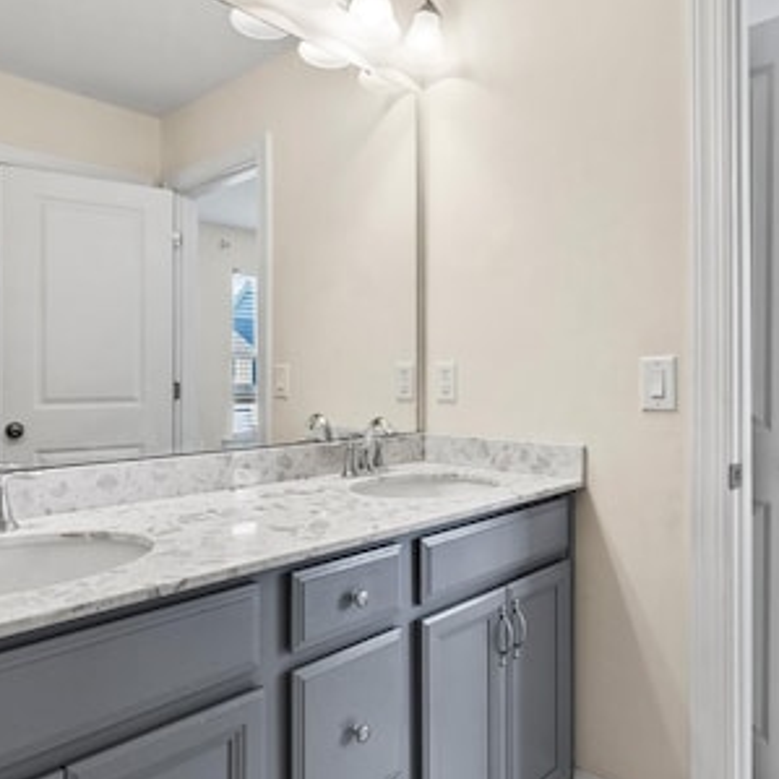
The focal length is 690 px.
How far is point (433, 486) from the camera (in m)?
1.787
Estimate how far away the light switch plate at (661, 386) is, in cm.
154.5
